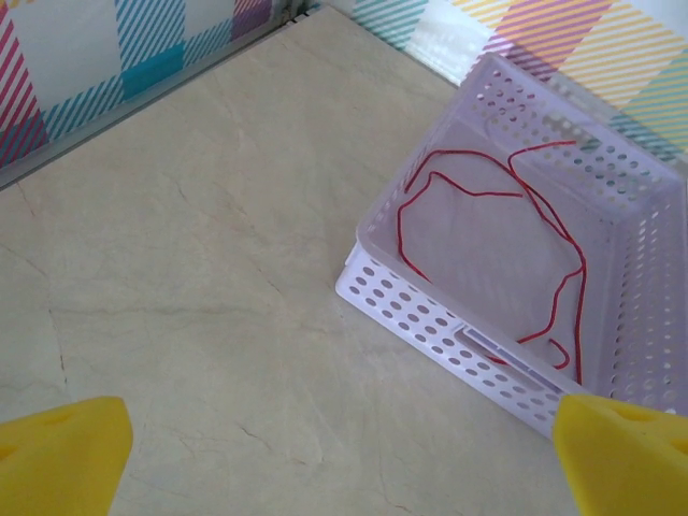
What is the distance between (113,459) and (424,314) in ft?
0.74

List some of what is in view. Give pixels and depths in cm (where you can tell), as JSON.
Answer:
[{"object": "red cable", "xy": [582, 301]}, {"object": "purple basket", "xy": [430, 323], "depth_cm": 29.2}]

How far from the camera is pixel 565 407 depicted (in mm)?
90

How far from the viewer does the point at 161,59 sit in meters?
0.44

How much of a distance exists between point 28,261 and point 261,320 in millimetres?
155

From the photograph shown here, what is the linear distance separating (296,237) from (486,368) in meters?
0.18

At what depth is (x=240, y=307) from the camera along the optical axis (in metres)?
0.30

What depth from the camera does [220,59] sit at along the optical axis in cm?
49.6

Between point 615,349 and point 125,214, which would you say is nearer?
point 125,214

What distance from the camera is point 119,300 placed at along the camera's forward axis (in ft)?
0.91

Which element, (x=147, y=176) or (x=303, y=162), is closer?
(x=147, y=176)

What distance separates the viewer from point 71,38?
32.9 centimetres

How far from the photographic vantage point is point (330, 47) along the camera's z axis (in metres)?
0.51

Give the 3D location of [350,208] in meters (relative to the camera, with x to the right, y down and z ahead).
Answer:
(0.012, -0.046, 0.383)

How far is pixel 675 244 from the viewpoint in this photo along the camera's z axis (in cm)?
38.3

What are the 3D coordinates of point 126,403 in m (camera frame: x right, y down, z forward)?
(-0.125, 0.085, 0.247)

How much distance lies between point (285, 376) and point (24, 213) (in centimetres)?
21.0

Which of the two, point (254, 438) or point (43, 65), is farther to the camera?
point (43, 65)
